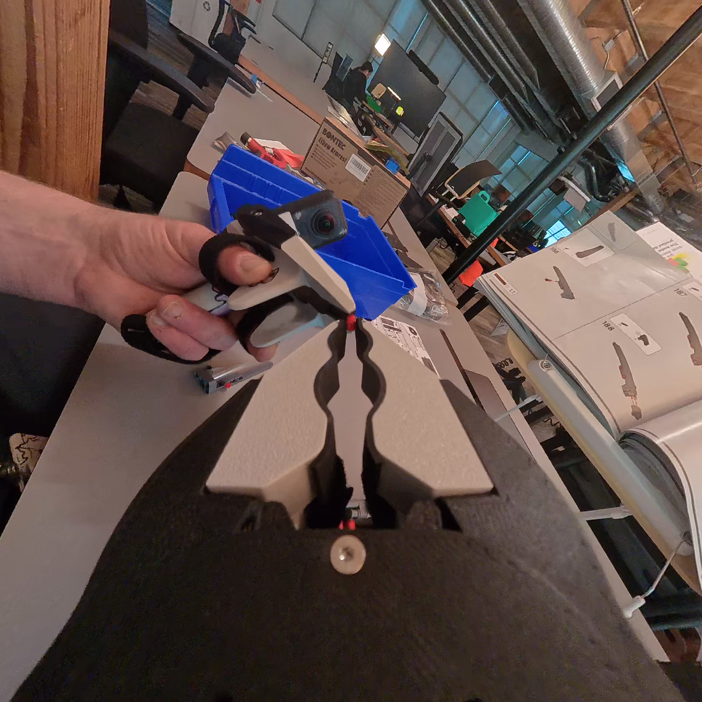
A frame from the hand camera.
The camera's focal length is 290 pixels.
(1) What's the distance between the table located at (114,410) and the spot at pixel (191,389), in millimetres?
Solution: Best guess: 59 mm.
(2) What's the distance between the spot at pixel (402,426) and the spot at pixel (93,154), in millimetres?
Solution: Best guess: 700 mm.
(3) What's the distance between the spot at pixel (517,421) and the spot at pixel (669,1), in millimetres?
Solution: Best guess: 5420 mm.
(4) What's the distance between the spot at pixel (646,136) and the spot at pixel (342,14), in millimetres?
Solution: Best guess: 5493 mm.
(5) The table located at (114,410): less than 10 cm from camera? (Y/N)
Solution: N
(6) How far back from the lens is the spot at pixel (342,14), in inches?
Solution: Roughly 193.1 in.
